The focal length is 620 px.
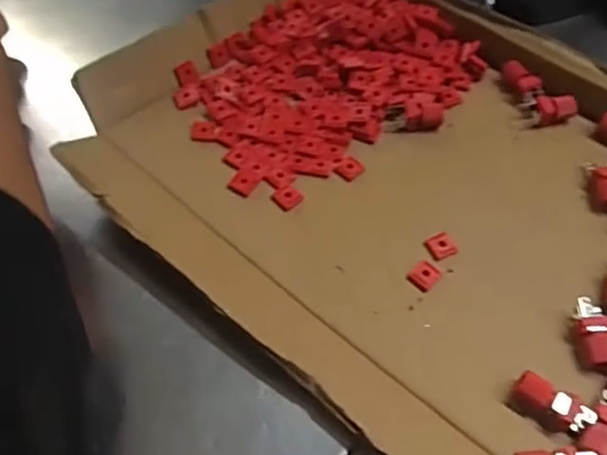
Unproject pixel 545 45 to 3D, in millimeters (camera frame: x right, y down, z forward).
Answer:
(152, -114, 385)

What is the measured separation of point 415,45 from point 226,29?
123 mm

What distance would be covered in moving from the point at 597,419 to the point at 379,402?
0.312 ft

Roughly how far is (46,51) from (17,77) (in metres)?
0.033

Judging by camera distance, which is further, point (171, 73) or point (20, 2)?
point (20, 2)

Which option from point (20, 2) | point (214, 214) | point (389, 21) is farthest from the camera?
point (20, 2)

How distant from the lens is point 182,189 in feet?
1.102

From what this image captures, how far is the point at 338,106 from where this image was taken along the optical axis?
14.84 inches

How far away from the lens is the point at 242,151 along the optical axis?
0.354 meters

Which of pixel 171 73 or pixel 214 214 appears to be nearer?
pixel 214 214

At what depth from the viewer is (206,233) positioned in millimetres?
319

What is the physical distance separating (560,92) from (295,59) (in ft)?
0.547

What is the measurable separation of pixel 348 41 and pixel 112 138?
16.6 cm

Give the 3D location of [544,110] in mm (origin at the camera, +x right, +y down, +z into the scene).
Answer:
(145, -71, 371)

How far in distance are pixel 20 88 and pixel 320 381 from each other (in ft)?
0.924

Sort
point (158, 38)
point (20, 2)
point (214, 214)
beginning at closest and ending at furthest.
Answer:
point (214, 214)
point (158, 38)
point (20, 2)

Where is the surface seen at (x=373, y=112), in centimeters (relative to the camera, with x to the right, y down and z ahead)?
(4.2, -6.9, 37.0)

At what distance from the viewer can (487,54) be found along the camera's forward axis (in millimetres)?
404

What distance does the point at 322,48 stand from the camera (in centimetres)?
40.3

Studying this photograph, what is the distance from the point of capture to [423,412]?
27.9cm

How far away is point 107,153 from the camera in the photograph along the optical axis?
1.100 feet

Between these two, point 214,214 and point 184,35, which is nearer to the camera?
point 214,214

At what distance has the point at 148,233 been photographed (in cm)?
30.7
